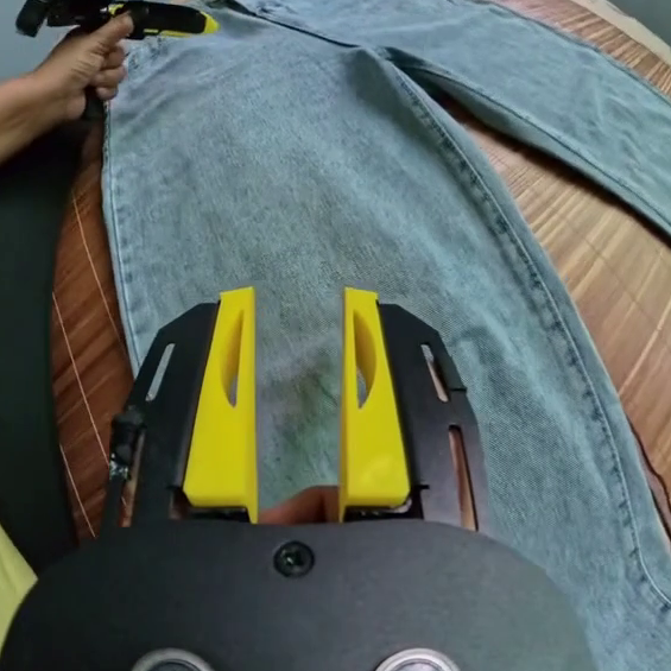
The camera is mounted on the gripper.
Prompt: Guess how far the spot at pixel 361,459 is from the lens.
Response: About 2.7 inches

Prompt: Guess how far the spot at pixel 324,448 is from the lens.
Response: About 6.6 inches

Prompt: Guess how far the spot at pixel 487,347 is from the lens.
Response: About 6.7 inches

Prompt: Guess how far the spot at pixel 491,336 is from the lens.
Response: About 6.7 inches

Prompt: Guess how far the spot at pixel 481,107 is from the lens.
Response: About 8.2 inches

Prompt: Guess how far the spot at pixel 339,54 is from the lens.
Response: About 9.3 inches

